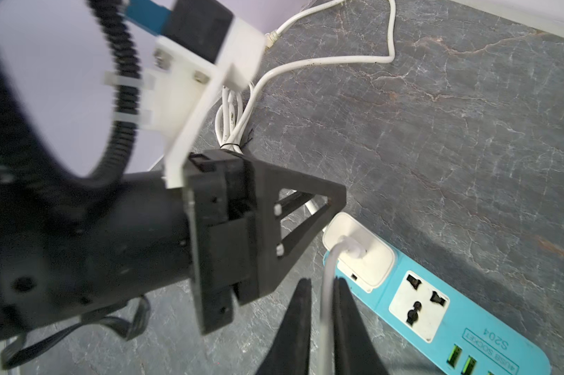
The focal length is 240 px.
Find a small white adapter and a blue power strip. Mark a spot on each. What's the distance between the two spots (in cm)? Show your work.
Small white adapter: at (367, 269), depth ≈ 18.4 cm
Blue power strip: at (484, 348), depth ≈ 15.7 cm
Gap across the image ≈ 8.2 cm
Depth gap = 18.4 - 15.7 = 2.7 cm
Total distance = √(gap across the image² + depth gap²) = √(8.2² + 2.7²) = 8.6 cm
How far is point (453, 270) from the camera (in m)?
0.199
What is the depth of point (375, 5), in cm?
33.7
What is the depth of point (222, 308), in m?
0.101
